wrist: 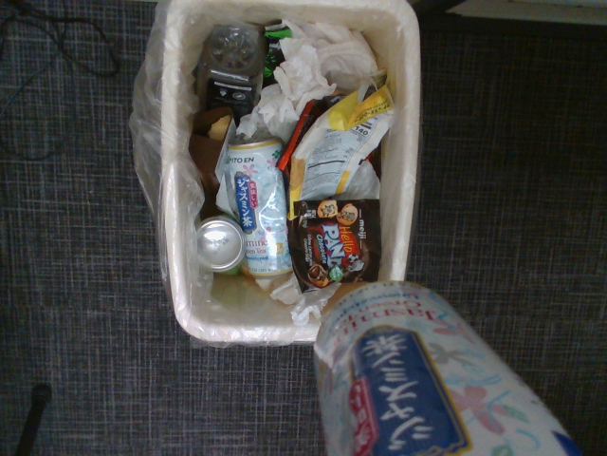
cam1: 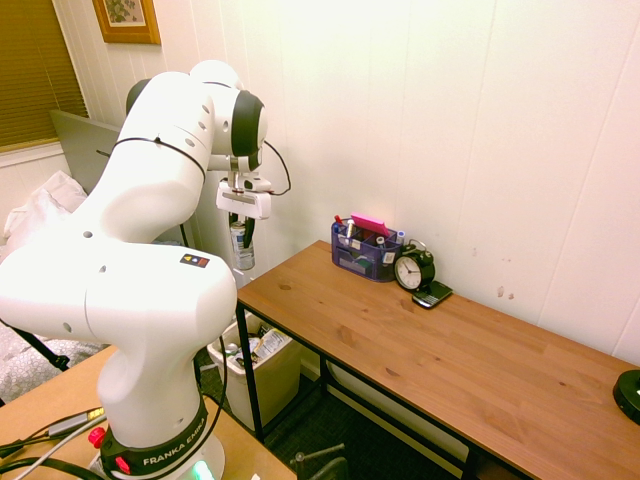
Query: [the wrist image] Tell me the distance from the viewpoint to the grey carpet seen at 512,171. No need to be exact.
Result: 1017mm
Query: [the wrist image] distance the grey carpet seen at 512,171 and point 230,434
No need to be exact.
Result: 689mm
